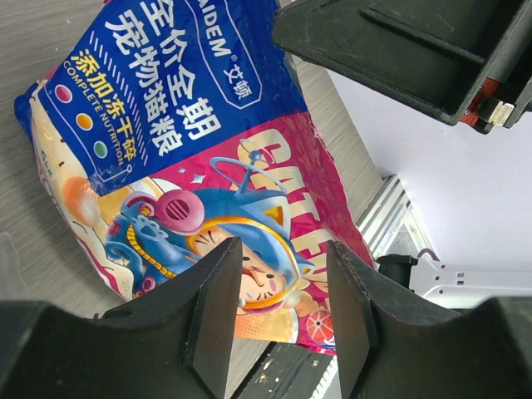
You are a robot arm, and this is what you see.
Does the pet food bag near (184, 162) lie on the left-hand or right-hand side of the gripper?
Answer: Left, I think.
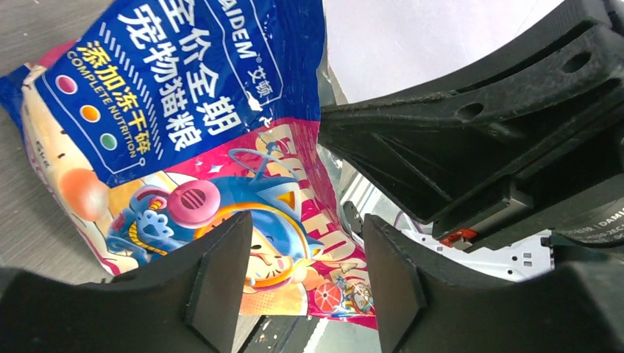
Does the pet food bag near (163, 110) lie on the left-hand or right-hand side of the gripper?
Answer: Left, I think.
